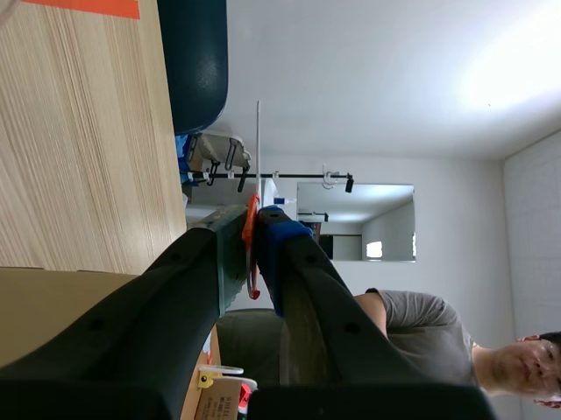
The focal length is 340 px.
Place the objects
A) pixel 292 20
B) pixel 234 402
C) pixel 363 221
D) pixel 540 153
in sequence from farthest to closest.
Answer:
1. pixel 363 221
2. pixel 540 153
3. pixel 292 20
4. pixel 234 402

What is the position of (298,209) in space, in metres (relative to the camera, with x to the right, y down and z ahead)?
(0.108, 0.014, 2.863)

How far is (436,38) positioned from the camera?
1336mm

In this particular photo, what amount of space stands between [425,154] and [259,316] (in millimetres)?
1925

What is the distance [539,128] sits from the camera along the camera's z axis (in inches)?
80.79

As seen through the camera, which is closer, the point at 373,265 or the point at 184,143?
the point at 184,143

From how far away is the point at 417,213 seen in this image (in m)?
2.61

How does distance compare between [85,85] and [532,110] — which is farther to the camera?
[532,110]

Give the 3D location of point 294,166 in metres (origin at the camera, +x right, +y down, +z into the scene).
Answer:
(0.067, -0.322, 2.680)

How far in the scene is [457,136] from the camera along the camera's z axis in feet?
7.29

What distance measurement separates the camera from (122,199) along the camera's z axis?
1.228ft

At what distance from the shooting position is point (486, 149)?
7.892 ft

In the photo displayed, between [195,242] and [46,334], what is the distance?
0.12 metres

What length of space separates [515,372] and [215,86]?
98.7 cm

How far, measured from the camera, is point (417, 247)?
8.474 ft

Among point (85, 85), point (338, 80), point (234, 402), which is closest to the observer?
point (85, 85)

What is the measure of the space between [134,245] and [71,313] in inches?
9.77

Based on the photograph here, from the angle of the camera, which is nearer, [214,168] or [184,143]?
[184,143]

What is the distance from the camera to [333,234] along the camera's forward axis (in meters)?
2.83

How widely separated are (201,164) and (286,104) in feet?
2.47

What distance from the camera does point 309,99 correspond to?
180.7 cm

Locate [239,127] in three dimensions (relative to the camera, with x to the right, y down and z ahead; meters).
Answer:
(-0.285, -0.504, 2.137)

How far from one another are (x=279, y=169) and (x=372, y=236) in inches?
37.31
